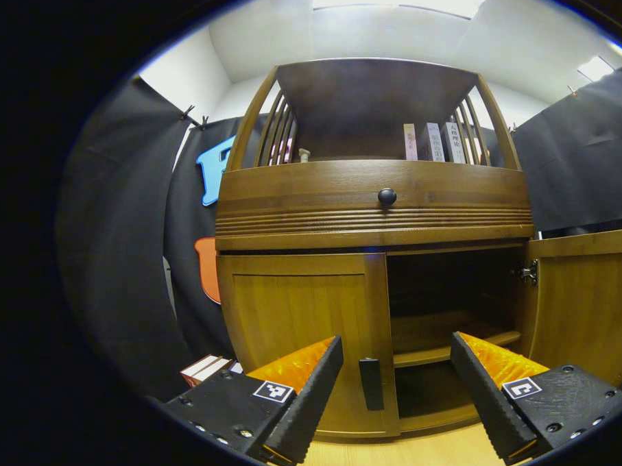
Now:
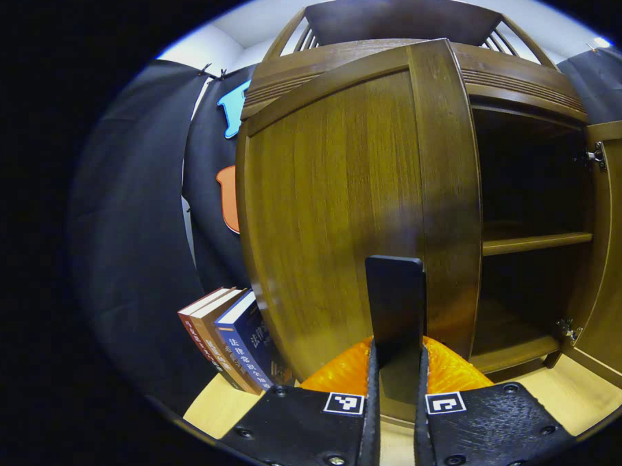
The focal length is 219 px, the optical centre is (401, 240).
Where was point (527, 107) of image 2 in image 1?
[462, 242]
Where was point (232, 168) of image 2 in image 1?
[209, 242]
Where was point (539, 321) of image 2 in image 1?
hidden
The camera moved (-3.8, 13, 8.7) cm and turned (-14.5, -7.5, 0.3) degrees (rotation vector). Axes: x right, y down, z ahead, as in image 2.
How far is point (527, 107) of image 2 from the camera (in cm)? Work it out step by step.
In image 1: (462, 242)
Lens distortion: too large to triangulate
Depth ≈ 20.9 cm
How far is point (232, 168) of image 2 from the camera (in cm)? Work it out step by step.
In image 1: (209, 242)
Lens distortion: too large to triangulate
Depth ≈ 55.2 cm
